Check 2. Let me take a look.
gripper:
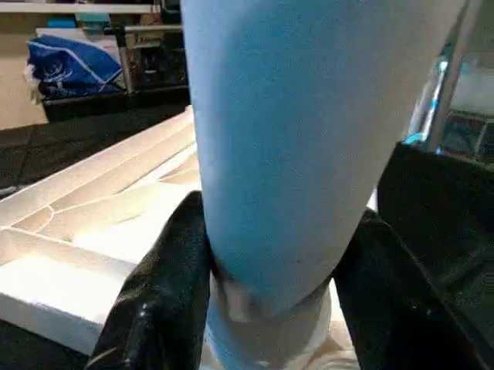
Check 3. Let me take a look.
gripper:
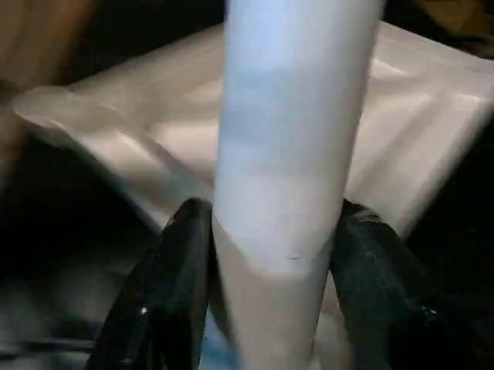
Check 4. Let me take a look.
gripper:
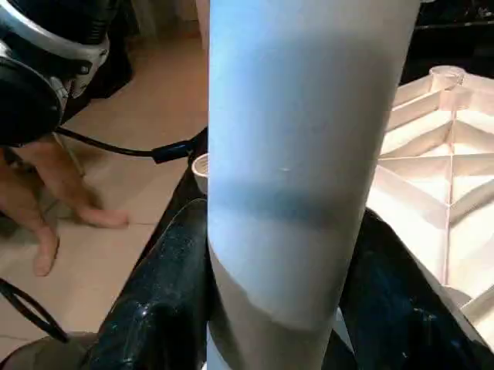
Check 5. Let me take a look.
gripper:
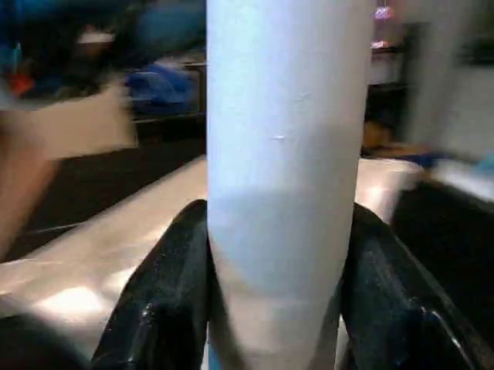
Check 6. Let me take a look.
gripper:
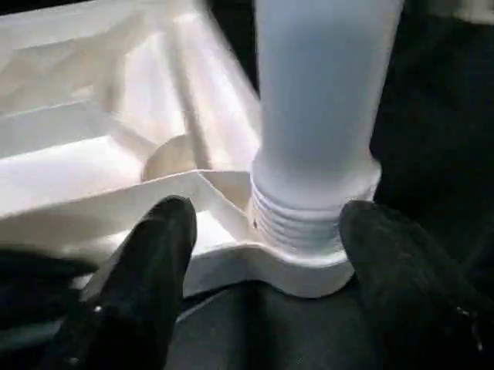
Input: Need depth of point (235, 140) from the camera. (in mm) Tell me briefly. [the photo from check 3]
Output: Roughly 79 mm.
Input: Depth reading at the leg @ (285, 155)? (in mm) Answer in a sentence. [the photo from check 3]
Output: Its depth is about 74 mm.
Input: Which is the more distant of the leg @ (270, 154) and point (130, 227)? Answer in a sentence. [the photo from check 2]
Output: I'd go with point (130, 227).
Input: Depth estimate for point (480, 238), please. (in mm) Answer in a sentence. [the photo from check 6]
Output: Point (480, 238) sits about 162 mm away.
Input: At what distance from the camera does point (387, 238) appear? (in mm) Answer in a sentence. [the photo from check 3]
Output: The camera is 79 mm from point (387, 238).
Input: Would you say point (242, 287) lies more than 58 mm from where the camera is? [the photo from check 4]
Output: yes
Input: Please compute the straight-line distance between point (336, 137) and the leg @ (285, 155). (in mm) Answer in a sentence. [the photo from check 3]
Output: The distance is about 14 mm.
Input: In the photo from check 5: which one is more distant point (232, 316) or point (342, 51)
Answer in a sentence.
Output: Point (232, 316) is the farther one.
